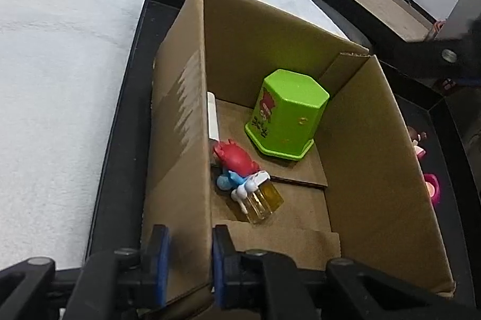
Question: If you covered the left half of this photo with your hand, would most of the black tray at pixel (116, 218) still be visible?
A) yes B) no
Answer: B) no

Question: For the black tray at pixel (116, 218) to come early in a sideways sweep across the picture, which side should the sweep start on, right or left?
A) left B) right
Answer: A) left

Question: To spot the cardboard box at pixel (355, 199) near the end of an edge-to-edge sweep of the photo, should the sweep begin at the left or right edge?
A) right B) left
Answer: B) left

